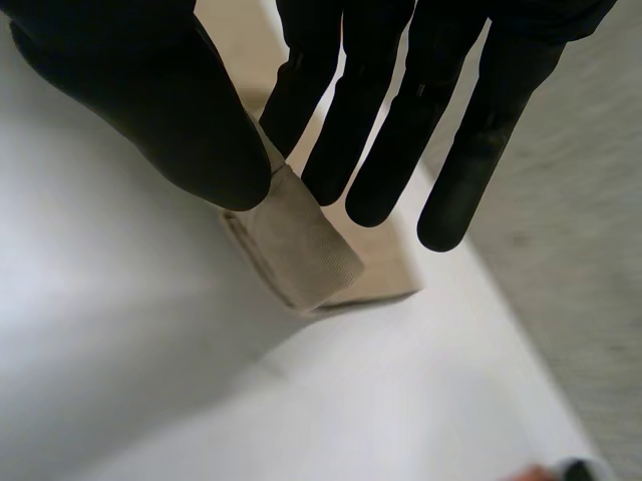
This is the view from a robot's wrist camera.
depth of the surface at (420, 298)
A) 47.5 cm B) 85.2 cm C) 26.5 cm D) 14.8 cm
A

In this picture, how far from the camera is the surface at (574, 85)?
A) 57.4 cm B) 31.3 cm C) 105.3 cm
A

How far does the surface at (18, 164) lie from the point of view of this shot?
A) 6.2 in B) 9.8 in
B

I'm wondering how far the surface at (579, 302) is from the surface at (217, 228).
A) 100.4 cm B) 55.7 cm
B

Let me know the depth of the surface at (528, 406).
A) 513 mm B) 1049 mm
A

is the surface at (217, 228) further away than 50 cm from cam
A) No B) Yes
A

